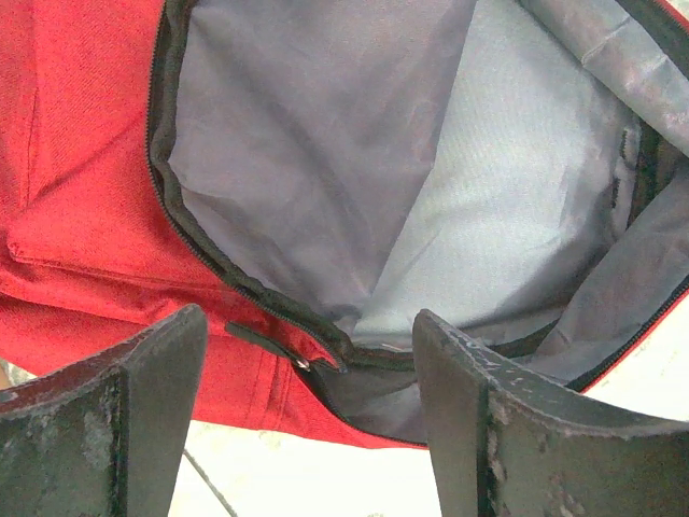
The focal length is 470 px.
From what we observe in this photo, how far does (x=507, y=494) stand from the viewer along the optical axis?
7.2 centimetres

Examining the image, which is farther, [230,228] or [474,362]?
[230,228]

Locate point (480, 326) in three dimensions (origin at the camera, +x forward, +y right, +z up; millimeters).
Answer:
(287, 83, -42)

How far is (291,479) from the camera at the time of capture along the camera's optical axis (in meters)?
0.295

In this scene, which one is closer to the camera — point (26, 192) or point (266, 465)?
point (26, 192)

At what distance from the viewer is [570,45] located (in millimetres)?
265

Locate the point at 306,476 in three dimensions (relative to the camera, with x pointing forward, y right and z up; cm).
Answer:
(29.5, -2.5, -14.0)

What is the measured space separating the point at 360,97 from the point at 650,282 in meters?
0.165

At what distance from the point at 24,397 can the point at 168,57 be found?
17.6 centimetres

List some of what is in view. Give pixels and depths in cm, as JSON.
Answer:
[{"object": "red fabric", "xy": [33, 163], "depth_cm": 24.6}]

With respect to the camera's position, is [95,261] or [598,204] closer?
[95,261]

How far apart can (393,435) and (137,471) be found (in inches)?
6.87

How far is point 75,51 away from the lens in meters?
0.242

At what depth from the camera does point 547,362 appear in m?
0.253

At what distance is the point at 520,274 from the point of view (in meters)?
0.281

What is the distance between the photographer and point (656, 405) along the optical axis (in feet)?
0.974

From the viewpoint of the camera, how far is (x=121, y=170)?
24.7 cm

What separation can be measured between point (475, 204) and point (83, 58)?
0.763 feet
